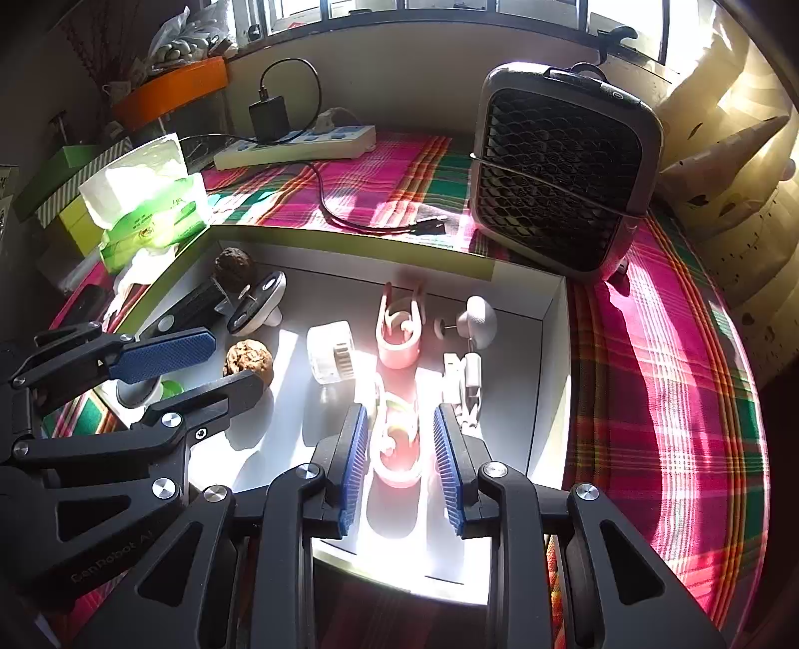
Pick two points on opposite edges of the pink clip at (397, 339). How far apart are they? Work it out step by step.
Real span ≈ 3.7 cm
Edge pixels: (393, 368), (404, 298)
Apparent span = √((404 - 393)² + (368 - 298)²) = 71 px
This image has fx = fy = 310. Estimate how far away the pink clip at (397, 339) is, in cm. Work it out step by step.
Depth = focal length · real span / apparent span = 310 · 3.7 / 71 = 16.2 cm
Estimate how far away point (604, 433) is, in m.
0.12
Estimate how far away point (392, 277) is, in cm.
17.8
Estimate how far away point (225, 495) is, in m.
0.06
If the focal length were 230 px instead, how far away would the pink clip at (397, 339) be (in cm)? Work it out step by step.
Depth = focal length · real span / apparent span = 230 · 3.7 / 71 = 12.0 cm
